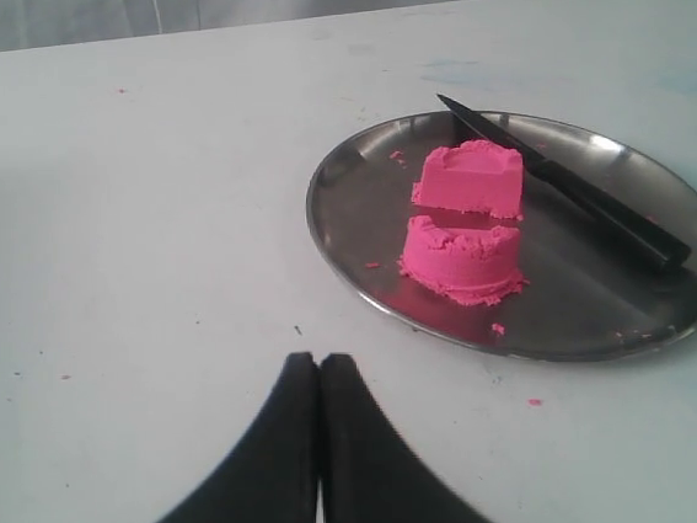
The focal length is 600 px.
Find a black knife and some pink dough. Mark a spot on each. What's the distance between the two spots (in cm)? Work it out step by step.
Black knife: at (570, 193), depth ≈ 41.0 cm
Pink dough: at (470, 180), depth ≈ 39.2 cm
Difference in the image plane ≈ 7.3 cm
Depth difference = 41.0 - 39.2 = 1.8 cm
Distance = √(difference in the image plane² + depth difference²) = √(7.3² + 1.8²) = 7.5 cm
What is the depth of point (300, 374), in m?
0.11
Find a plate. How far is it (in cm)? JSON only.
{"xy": [352, 222], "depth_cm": 39.8}
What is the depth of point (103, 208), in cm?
41.7
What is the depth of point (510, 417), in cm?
28.0
